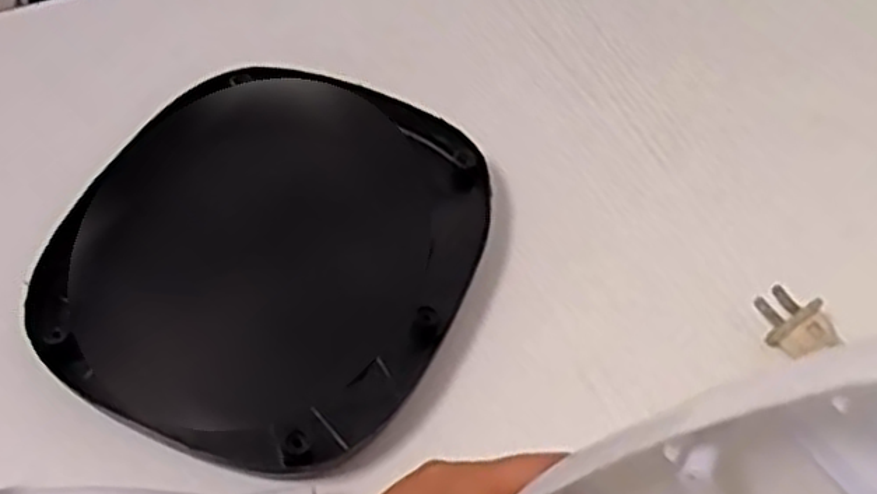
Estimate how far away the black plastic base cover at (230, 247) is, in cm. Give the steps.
Edge pixels: (355, 85), (173, 447)
Actual size ≈ 19.9 cm
Size in pixels = sqrt((355 - 173)^2 + (447 - 85)^2) = 405 px
Focal length ≈ 880 px
Distance from the camera = focal length * actual size / size in pixels = 880 * 19.9 / 405 = 43.2 cm
